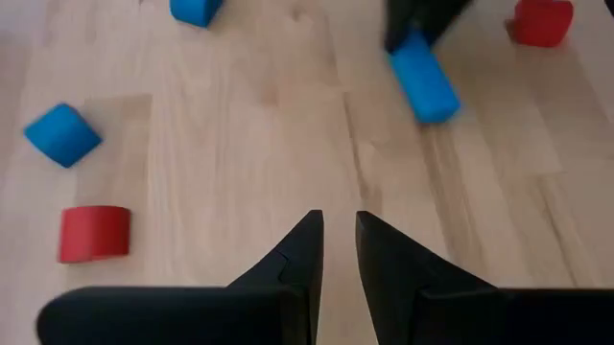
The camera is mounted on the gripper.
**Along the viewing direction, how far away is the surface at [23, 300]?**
0.182 metres.

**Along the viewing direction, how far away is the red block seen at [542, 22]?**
0.229 metres.

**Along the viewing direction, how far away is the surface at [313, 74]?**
0.234 metres.

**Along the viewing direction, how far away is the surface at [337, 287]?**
0.185 metres.

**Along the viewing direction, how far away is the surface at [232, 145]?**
0.215 metres.

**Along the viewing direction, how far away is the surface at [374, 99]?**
0.227 metres.

